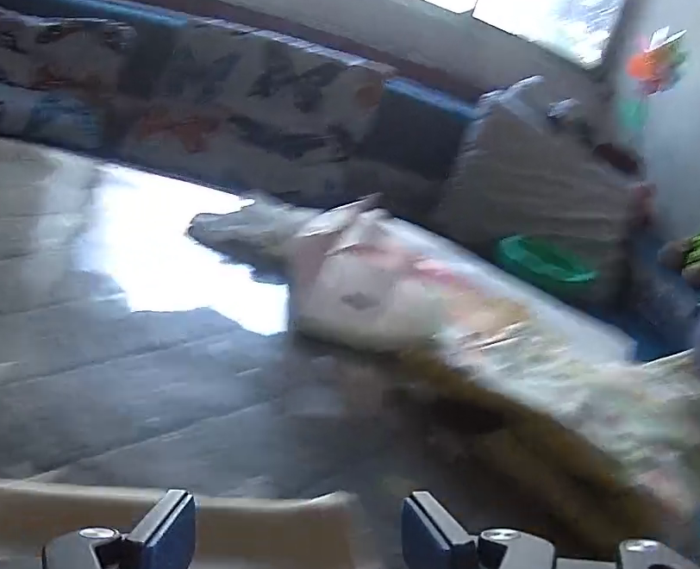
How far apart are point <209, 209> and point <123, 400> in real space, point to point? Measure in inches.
10.4 inches or so.
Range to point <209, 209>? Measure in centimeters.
Estimated at 50.7 centimeters.
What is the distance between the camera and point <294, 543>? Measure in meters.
Close to 0.208 meters.
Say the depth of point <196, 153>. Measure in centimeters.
167.8 centimeters, roughly.
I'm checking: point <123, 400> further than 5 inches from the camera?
yes
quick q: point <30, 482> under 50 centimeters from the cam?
yes
